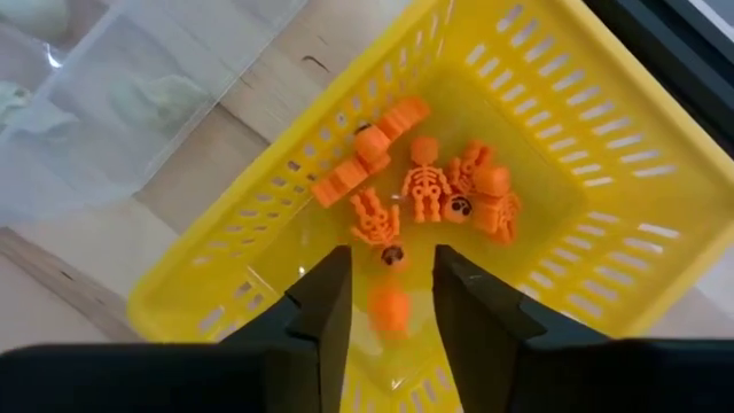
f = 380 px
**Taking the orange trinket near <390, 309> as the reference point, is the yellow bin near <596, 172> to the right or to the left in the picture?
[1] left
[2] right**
2

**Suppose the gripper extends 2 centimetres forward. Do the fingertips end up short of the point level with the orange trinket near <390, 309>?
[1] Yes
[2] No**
1

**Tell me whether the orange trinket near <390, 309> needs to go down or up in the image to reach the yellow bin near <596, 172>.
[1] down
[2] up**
2

